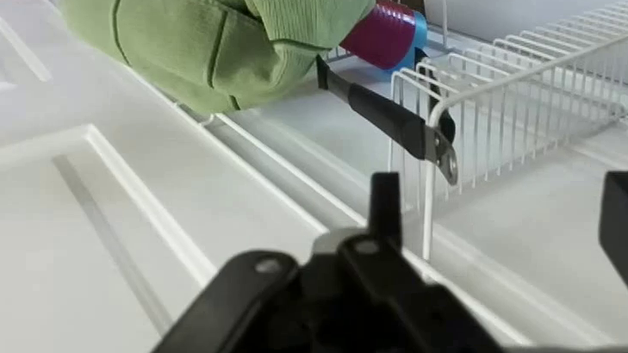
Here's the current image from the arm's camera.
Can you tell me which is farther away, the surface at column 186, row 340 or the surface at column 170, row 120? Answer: surface at column 170, row 120
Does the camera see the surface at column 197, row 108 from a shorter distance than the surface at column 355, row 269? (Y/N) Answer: N
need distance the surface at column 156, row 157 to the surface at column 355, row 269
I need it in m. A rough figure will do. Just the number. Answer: 0.46
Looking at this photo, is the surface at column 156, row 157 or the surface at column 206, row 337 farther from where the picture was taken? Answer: surface at column 156, row 157
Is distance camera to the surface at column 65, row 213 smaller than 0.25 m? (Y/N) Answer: N
